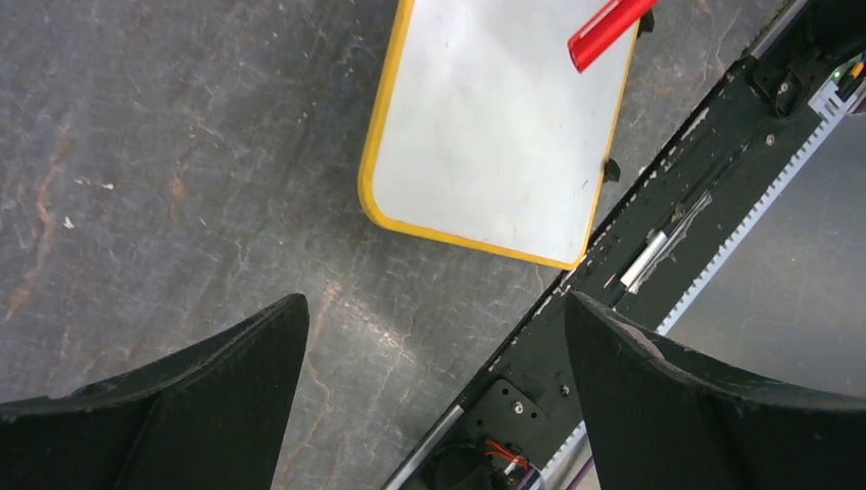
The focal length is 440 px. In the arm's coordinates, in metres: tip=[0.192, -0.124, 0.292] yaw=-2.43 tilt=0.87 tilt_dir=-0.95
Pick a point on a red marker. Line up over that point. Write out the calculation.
Red marker: at (590, 46)
Going straight down, the gripper lands at: (405, 261)
Gap right in the picture ~ 0.072 m
Gap up in the picture ~ 0.105 m
Picture right, in the arm's axes = (cos(yaw), sin(yaw)) = (cos(-2.43), sin(-2.43)) = (-0.757, -0.653)
Picture up, in the arm's axes = (-sin(yaw), cos(yaw)) = (0.653, -0.757)
Move = gap right * picture right + gap up * picture up = 0.072 * (-0.757, -0.653) + 0.105 * (0.653, -0.757) = (0.014, -0.127) m
New position = tip + move = (0.192, -0.124) + (0.014, -0.127) = (0.206, -0.251) m
Distance to move = sqrt(0.014**2 + (-0.127)**2) = 0.128 m
Lined up before moving (within 0.02 m)? 0.128 >= 0.02, so no
